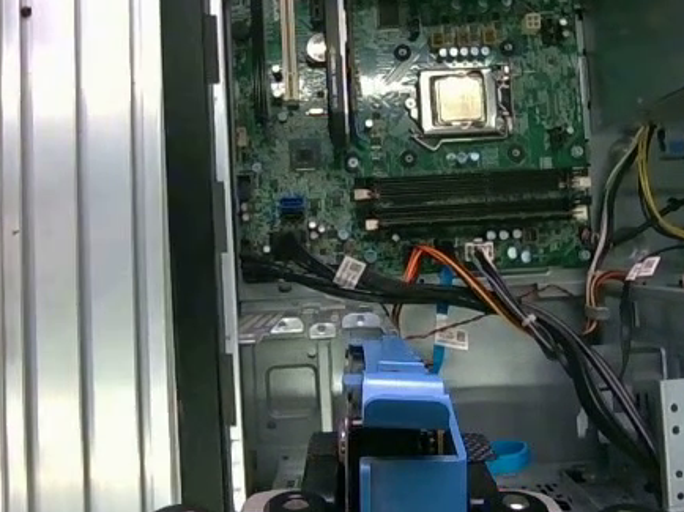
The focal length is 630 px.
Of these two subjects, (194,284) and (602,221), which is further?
(602,221)

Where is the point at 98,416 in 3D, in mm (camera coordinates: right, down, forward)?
(-173, 114, 451)

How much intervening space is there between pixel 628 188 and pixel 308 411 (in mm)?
279

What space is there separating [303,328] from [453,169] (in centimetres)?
19.7

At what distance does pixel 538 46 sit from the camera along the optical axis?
0.44 metres

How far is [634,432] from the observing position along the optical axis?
33.5cm

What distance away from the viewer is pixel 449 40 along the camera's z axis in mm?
437

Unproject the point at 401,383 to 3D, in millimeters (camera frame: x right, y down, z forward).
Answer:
(12, 26, 129)

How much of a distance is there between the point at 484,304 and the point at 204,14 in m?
0.23

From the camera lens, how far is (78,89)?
1.482 ft

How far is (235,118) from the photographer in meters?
0.43

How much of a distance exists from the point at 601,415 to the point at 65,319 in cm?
35.9

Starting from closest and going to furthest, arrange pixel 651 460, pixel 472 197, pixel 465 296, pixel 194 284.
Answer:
pixel 194 284
pixel 651 460
pixel 465 296
pixel 472 197

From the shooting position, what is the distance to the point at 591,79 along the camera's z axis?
43.9 centimetres

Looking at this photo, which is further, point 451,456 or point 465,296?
point 465,296

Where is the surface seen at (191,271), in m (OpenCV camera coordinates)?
(-0.066, 0.007, 0.277)

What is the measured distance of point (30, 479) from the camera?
45.1 centimetres

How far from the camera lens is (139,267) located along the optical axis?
0.45 meters

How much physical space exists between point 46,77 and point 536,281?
385mm

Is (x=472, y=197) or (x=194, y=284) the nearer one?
(x=194, y=284)

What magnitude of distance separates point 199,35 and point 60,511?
1.167 feet

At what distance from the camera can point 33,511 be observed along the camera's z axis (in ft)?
1.48

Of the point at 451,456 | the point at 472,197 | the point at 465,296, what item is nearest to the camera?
the point at 451,456
